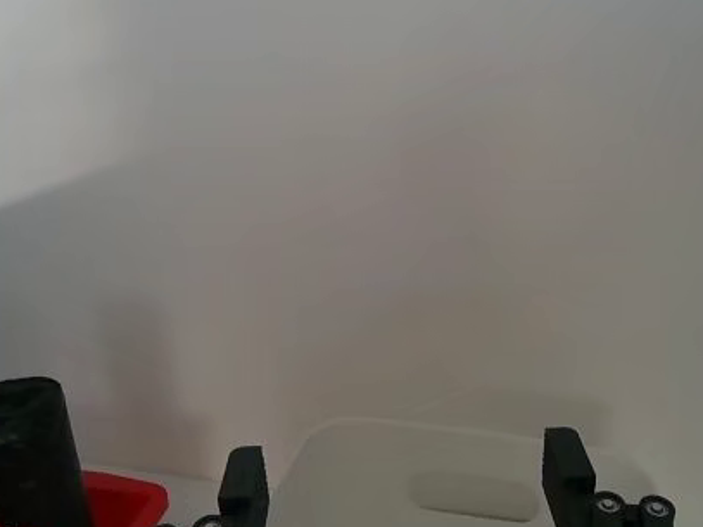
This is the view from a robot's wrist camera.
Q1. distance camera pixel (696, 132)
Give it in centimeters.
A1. 36.2 cm.

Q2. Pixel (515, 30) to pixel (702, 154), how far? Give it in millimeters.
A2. 125 mm.

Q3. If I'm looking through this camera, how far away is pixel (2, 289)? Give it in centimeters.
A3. 52.1 cm.

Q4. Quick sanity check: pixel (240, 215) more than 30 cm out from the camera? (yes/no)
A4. Yes.

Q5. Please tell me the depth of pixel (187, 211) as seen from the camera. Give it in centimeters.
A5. 46.0 cm.

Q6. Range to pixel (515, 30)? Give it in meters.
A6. 0.367 m.

